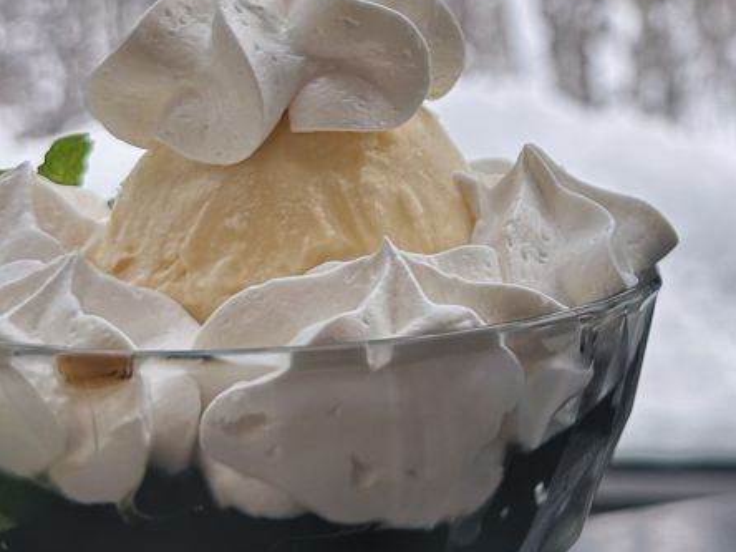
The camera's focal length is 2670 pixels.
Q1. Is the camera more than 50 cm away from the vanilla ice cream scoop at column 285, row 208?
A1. nope

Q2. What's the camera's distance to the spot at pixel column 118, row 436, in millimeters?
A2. 336

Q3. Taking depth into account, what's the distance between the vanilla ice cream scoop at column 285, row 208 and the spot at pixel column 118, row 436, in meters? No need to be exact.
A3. 0.05

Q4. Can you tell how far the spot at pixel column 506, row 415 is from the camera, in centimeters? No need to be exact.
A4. 35

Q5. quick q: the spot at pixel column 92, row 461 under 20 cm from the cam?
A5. nope

